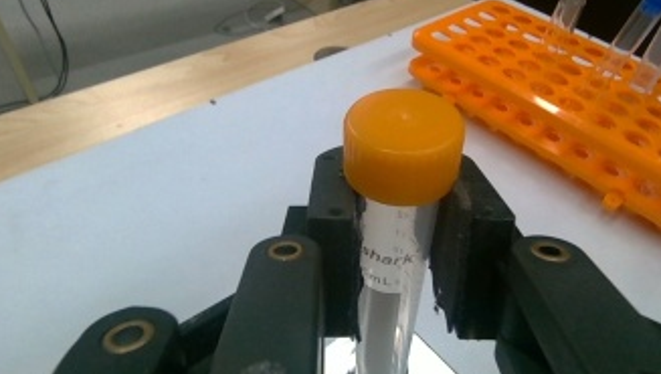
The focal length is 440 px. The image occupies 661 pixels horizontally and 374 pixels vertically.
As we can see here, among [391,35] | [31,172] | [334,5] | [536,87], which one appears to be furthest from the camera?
[334,5]

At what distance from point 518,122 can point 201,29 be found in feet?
5.478

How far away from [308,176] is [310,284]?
230 millimetres

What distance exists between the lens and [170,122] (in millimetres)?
324

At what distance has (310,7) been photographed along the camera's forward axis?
190.2 cm

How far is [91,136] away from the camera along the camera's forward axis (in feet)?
1.105

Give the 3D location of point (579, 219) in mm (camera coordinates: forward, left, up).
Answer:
(284, -165, -21)

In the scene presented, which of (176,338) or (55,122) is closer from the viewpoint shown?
(176,338)

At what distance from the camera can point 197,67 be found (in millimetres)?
411

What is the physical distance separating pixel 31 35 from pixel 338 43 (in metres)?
1.228

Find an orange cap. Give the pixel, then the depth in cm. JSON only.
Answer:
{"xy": [403, 148], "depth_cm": 8.1}

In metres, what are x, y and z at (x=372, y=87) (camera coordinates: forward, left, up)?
(0.372, -0.036, 0.084)

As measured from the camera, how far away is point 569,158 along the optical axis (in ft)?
0.965

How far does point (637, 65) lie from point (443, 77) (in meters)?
0.139

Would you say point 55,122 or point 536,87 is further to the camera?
point 55,122

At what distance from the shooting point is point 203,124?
0.325 m

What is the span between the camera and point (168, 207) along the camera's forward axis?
0.886ft

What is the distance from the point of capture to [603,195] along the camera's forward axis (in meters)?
0.294
